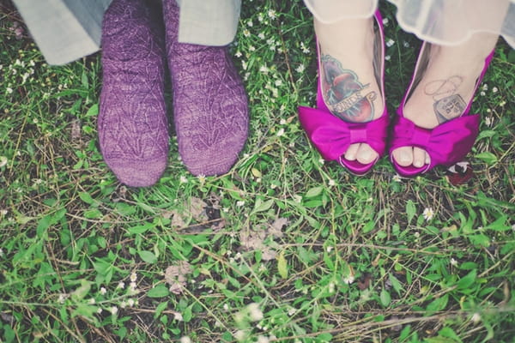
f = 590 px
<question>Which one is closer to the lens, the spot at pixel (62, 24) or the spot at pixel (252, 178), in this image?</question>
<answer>the spot at pixel (62, 24)</answer>
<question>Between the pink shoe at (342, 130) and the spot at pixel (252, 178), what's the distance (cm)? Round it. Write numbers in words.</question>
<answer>fourteen centimetres</answer>
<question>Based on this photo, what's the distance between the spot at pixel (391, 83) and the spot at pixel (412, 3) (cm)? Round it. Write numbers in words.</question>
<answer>twenty-four centimetres</answer>
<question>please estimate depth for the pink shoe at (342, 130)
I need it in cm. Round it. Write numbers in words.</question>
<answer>seventy-seven centimetres</answer>
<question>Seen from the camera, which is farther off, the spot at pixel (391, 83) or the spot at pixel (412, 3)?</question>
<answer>the spot at pixel (391, 83)</answer>
